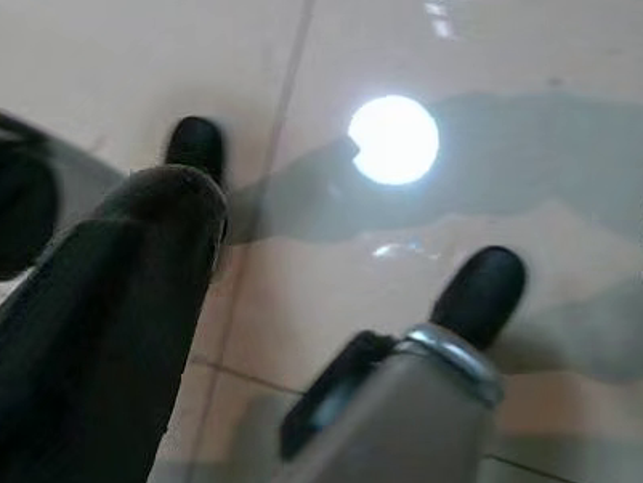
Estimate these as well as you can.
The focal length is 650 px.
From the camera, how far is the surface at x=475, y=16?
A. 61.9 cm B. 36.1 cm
A.
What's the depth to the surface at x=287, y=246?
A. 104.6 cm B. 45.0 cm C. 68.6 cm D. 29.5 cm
C.
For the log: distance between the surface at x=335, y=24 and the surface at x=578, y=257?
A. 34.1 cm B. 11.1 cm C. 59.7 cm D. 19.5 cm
A.
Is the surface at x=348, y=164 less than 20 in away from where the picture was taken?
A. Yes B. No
B.
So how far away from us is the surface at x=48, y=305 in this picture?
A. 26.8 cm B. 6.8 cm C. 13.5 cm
B.
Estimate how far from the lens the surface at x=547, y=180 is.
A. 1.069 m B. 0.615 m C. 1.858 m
B.
